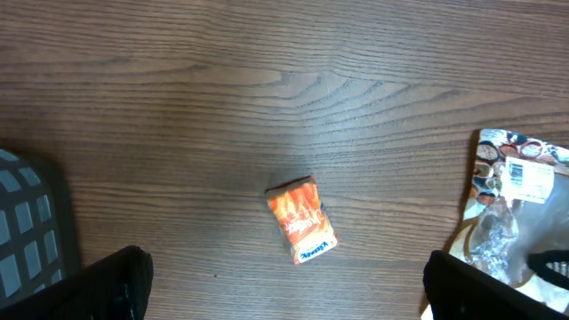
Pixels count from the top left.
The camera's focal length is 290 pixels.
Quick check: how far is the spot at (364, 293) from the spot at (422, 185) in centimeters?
13.9
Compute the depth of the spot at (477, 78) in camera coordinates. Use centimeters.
30.2
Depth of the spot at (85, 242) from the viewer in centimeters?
29.8
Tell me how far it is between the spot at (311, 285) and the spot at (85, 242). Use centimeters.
24.5
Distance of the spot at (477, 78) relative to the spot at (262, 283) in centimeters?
31.9
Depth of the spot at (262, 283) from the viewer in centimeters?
31.8
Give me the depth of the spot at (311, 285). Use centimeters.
32.2
